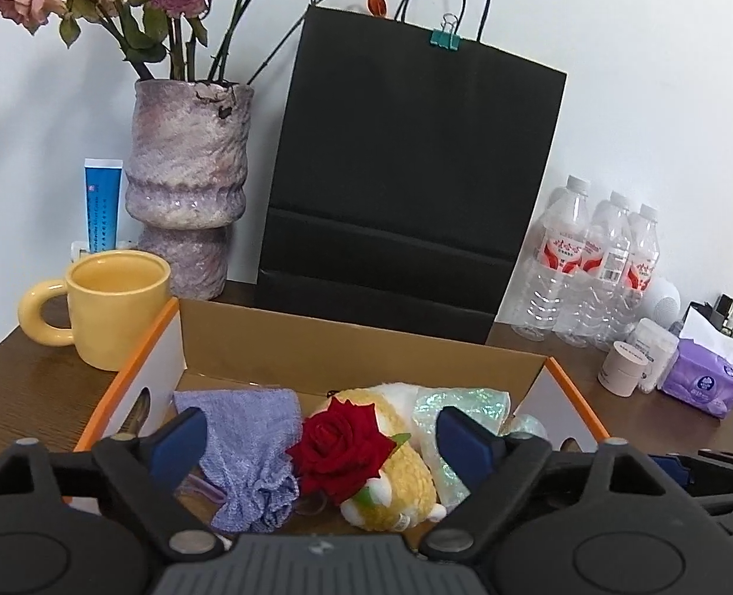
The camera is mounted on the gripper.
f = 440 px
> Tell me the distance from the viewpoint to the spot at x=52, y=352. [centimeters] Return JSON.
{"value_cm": 32.4}
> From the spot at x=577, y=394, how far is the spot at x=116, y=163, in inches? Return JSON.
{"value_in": 19.6}
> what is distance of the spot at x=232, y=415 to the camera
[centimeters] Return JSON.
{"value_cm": 29.4}
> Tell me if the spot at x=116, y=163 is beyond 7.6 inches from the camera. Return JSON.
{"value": true}
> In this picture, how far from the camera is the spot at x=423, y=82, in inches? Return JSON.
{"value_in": 14.3}
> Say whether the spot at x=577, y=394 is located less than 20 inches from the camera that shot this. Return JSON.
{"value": true}
